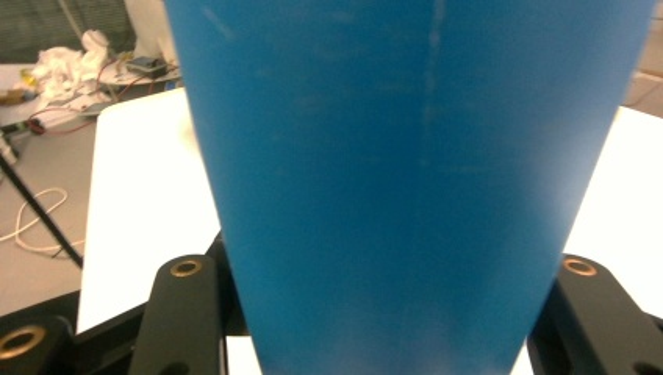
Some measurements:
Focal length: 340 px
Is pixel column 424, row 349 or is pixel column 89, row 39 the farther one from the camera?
Pixel column 89, row 39
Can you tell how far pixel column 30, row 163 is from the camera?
~1.9 metres
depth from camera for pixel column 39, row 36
~2.2 metres
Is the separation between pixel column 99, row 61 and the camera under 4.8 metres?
Yes
